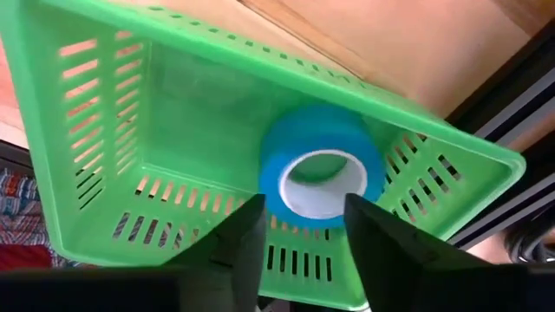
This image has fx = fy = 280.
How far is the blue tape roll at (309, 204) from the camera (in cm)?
13.3
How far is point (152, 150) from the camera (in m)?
0.155
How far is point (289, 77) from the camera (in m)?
0.068
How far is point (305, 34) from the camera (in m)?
0.116
